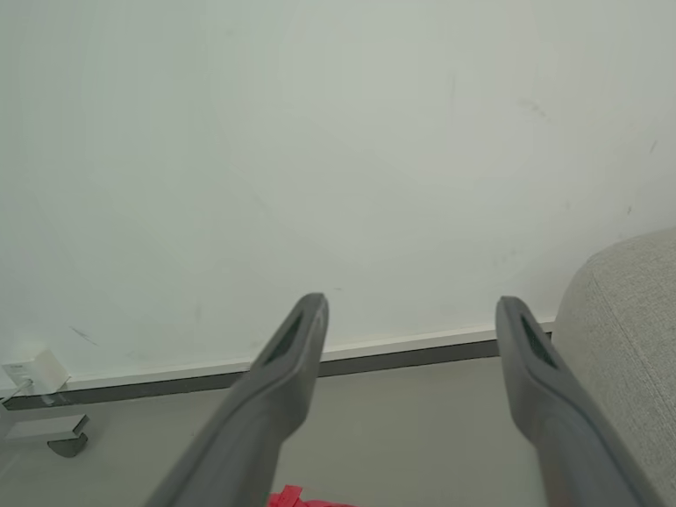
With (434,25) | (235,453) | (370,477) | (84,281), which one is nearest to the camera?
(235,453)

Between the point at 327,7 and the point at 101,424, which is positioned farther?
the point at 101,424

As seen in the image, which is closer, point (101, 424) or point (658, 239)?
point (658, 239)

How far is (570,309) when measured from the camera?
1.297 feet

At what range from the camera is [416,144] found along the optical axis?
0.618m

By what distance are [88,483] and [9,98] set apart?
2.154 feet

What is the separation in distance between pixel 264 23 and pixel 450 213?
363 millimetres

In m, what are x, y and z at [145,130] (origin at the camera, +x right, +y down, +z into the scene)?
(-0.284, -0.183, 0.701)

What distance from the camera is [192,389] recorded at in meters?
0.951

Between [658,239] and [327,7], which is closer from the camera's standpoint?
[658,239]

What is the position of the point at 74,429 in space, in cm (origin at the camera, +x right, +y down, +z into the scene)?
(-48.4, 32.5, 84.0)

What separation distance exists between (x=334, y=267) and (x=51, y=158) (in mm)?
479

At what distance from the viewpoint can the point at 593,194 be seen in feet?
1.929

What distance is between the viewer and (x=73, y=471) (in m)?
0.852

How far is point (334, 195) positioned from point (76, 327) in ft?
2.040

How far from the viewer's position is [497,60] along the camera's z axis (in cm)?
54.3

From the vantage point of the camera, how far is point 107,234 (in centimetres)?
80.9

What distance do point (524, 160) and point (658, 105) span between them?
0.192 meters

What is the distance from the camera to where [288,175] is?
684mm

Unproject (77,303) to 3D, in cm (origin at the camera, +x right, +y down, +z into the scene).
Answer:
(-49.9, 10.0, 90.2)

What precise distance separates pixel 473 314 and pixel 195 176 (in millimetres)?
511

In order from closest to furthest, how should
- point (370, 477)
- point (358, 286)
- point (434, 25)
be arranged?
1. point (434, 25)
2. point (370, 477)
3. point (358, 286)

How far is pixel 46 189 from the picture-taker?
2.585 ft
